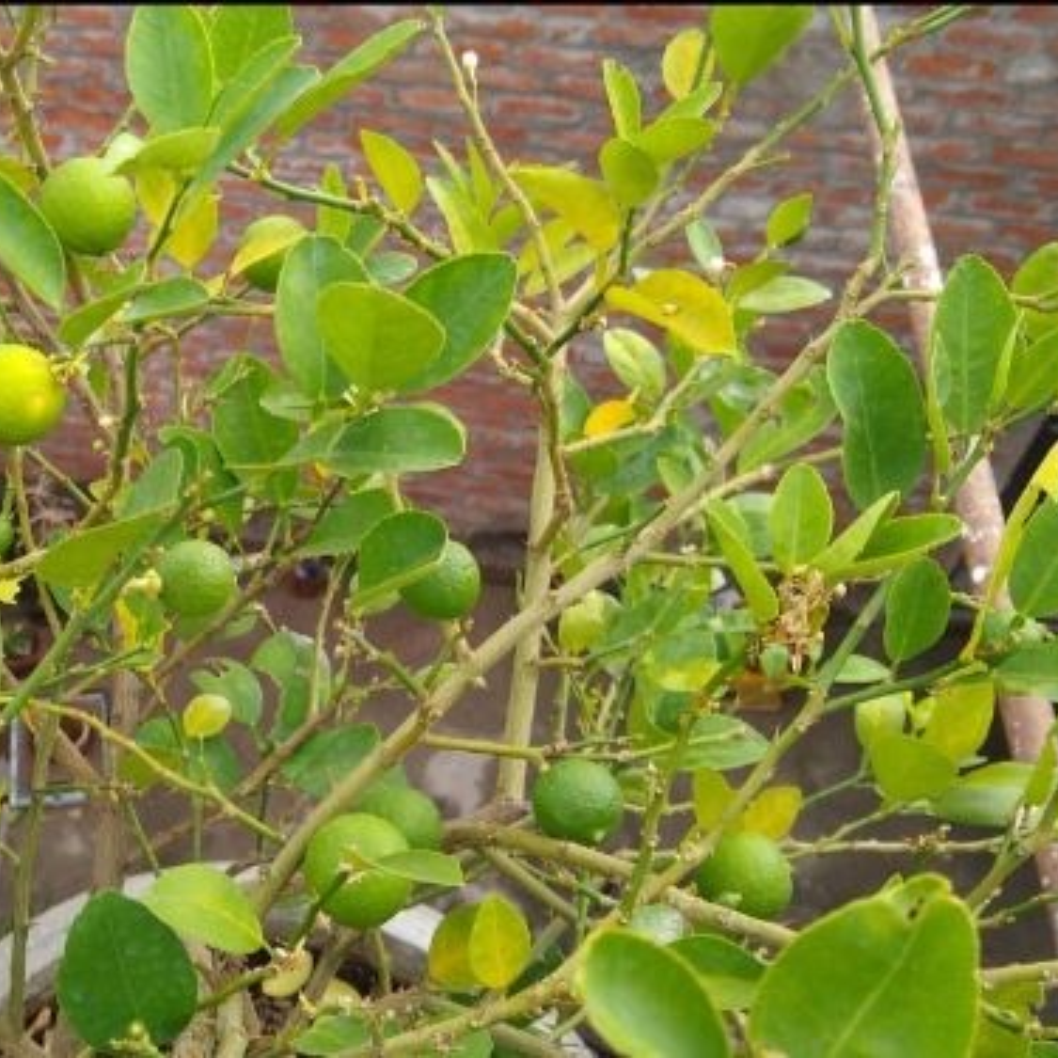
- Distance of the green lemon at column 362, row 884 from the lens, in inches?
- 28.7 inches
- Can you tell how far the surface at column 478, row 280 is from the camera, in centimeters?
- 66.1 centimeters
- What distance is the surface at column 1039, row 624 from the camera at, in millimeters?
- 711 millimeters
